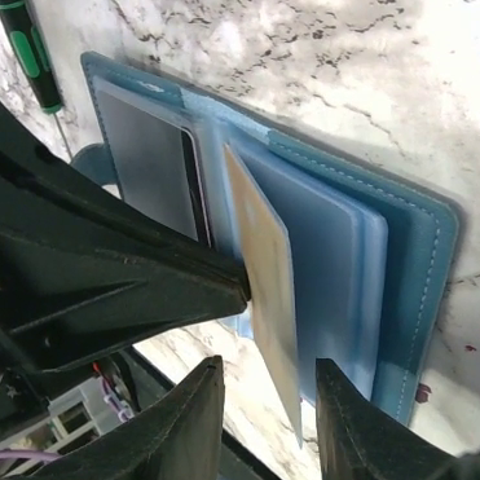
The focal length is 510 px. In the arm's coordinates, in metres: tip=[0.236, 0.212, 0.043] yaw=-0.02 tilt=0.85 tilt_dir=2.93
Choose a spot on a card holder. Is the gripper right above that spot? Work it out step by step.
Card holder: at (421, 225)
Spot straight below the gripper: (318, 333)
Offset right in the picture: about 0.024 m
Offset up in the picture: about 0.047 m
Picture right, in the arm's axes = (cos(yaw), sin(yaw)) = (cos(-0.02), sin(-0.02)) = (1.000, -0.020)
Picture up, in the arm's axes = (-sin(yaw), cos(yaw)) = (0.020, 1.000)
Move = offset right * picture right + offset up * picture up = 0.024 * (1.000, -0.020) + 0.047 * (0.020, 1.000) = (0.025, 0.047) m
Goal = tip + move = (0.236, 0.212) + (0.025, 0.047) = (0.261, 0.259) m
Length of the move = sqrt(0.025^2 + 0.047^2) = 0.053 m
Lined up (within 0.02 m)? 0.053 >= 0.02, so no
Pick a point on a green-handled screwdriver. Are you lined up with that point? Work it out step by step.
Green-handled screwdriver: at (21, 13)
Spot straight below the gripper: (318, 333)
Offset right in the picture: about -0.193 m
Offset up in the picture: about 0.062 m
Picture right, in the arm's axes = (cos(yaw), sin(yaw)) = (cos(-0.02), sin(-0.02)) = (1.000, -0.020)
Picture up, in the arm's axes = (-sin(yaw), cos(yaw)) = (0.020, 1.000)
Move = offset right * picture right + offset up * picture up = -0.193 * (1.000, -0.020) + 0.062 * (0.020, 1.000) = (-0.192, 0.066) m
Goal = tip + move = (0.236, 0.212) + (-0.192, 0.066) = (0.044, 0.278) m
Length of the move = sqrt((-0.192)^2 + 0.066^2) = 0.203 m
Lined up (within 0.02 m)? 0.203 >= 0.02, so no
